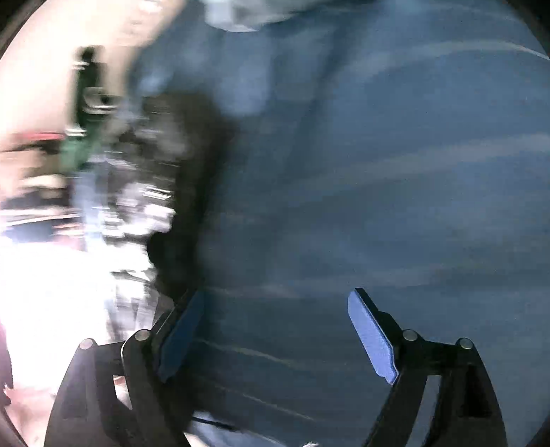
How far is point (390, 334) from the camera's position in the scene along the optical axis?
66 mm

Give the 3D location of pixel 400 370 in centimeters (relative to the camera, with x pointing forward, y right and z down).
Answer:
(4.8, 4.0, 4.6)

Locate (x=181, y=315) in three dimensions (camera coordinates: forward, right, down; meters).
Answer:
(0.078, -0.039, 0.037)

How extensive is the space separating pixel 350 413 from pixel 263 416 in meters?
0.123

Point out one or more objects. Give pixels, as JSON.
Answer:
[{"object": "jacket", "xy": [171, 151]}]

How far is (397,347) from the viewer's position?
5.8 cm

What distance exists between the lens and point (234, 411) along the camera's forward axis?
0.223m

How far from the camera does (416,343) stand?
5.8 cm

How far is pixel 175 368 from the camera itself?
0.202ft

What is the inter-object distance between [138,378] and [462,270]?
18.3 centimetres

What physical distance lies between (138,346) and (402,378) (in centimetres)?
8.7

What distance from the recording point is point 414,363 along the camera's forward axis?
4.9cm

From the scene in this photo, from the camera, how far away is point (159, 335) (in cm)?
6.4

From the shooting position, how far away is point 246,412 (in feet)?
0.699
